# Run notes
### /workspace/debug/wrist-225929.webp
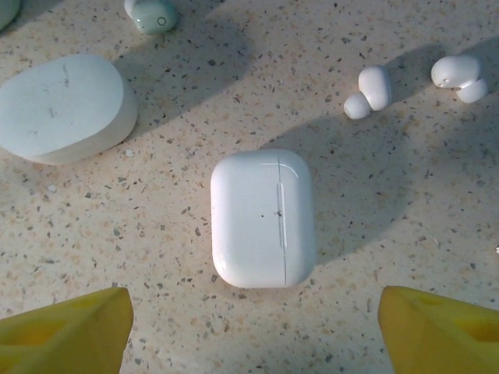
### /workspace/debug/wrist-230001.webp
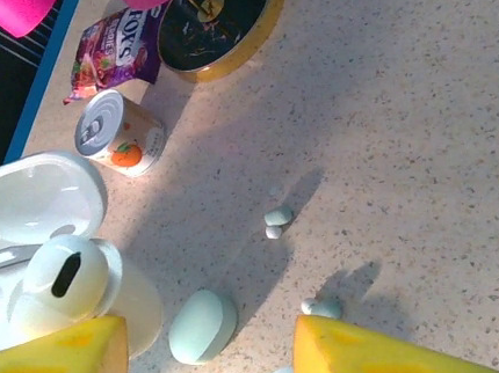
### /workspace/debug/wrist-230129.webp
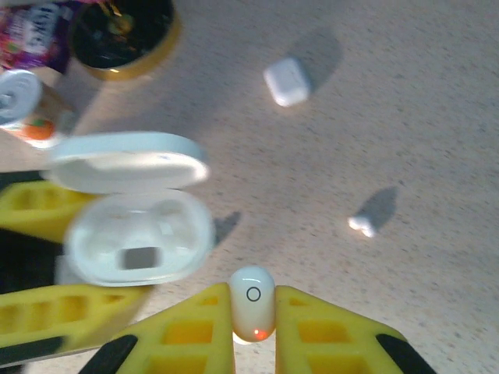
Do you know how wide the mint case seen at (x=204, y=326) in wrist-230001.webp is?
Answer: About 0.04 m
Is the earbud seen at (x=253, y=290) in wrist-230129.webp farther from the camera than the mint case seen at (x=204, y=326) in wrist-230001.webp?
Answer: No
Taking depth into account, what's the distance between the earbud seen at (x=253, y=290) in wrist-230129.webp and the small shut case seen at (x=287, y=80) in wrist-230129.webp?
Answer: About 0.30 m
